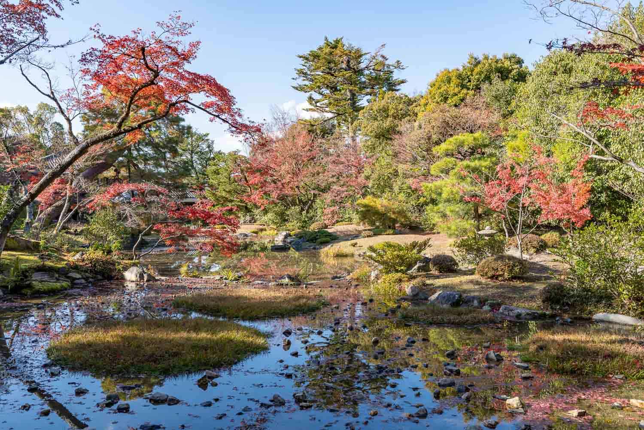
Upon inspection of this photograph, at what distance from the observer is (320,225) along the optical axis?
2828 cm

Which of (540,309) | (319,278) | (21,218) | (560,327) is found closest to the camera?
(560,327)

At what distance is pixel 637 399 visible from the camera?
4.75m

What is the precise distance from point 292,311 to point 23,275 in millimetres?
7876

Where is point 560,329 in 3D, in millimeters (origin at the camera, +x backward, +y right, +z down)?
(-7496, 4404, 2101)

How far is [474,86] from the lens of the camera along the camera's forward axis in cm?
2853

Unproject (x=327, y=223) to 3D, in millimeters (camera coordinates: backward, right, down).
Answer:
(-28938, 412, 626)

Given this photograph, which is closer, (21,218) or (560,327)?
(560,327)

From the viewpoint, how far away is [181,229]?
1424 cm

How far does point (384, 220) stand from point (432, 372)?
19153 millimetres

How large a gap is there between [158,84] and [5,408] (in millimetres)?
6952

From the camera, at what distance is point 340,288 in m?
12.8

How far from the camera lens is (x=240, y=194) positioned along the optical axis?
33.4 meters

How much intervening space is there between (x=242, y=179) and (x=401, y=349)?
1088 inches

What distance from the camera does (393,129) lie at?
98.7ft

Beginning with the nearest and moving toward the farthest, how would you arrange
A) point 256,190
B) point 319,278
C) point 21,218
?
point 319,278 < point 21,218 < point 256,190

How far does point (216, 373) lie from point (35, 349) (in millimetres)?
3358

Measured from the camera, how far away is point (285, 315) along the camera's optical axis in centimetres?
940

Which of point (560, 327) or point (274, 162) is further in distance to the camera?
point (274, 162)

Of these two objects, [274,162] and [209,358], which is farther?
[274,162]

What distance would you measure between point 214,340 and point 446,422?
3972mm

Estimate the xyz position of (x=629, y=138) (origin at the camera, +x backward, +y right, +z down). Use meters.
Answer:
(-14.13, 10.69, -2.65)

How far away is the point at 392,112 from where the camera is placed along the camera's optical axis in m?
30.2
